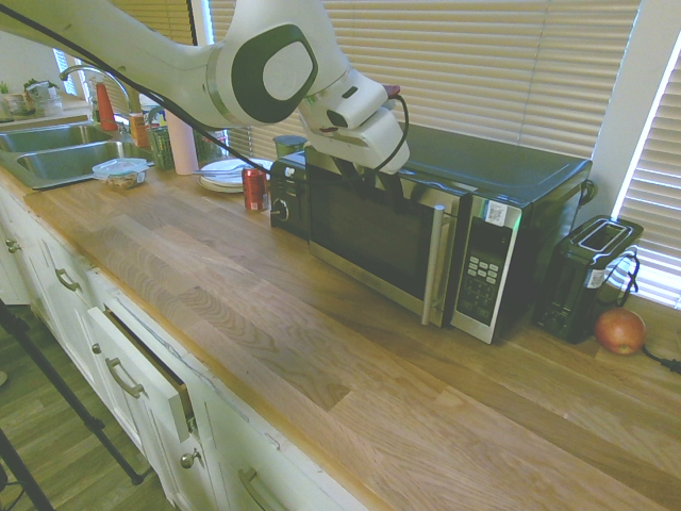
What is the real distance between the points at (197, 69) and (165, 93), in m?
0.05
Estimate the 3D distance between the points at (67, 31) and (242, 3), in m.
0.17
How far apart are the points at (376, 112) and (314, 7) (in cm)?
13.0
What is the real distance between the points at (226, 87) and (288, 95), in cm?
6.4
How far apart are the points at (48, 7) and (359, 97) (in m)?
0.30
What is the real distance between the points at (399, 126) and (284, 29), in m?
0.17
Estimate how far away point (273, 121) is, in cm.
45.7
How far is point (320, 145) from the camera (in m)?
0.65
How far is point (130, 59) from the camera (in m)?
0.44
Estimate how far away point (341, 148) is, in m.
0.60
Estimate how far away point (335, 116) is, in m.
0.51
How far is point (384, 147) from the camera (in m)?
0.51
